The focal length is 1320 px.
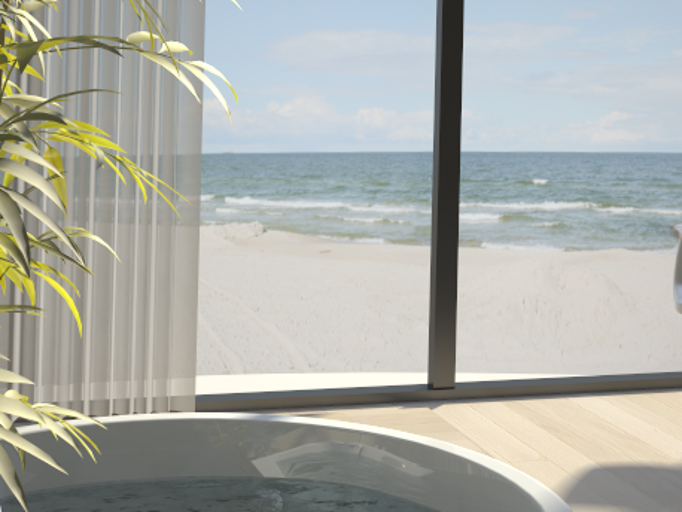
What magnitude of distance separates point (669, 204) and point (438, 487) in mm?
12194

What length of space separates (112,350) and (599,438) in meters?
1.46

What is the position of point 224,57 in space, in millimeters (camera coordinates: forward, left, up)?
(14335, 1285, 2169)

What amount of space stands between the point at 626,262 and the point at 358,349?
318 centimetres

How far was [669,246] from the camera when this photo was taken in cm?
1499

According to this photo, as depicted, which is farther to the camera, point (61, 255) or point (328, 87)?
point (328, 87)

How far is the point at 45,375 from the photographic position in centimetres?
398

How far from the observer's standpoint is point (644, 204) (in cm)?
1494

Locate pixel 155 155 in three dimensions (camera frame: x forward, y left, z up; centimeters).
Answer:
(393, 55, 30)

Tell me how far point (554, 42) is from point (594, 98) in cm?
79

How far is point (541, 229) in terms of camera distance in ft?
49.2

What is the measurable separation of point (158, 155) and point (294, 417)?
930 millimetres

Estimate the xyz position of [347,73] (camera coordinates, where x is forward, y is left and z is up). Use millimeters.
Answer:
(14594, -73, 2025)

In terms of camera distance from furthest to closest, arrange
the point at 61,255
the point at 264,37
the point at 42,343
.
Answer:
the point at 264,37, the point at 42,343, the point at 61,255

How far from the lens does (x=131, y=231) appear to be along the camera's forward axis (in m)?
3.93

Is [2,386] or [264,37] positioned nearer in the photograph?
[2,386]

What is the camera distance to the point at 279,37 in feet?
47.4

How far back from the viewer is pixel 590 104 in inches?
582

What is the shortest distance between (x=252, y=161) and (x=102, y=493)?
11.3 meters

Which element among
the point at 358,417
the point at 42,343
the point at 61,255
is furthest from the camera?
the point at 42,343

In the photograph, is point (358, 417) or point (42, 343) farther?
point (42, 343)

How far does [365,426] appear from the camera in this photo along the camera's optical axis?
11.4ft

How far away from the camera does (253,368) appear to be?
1491cm
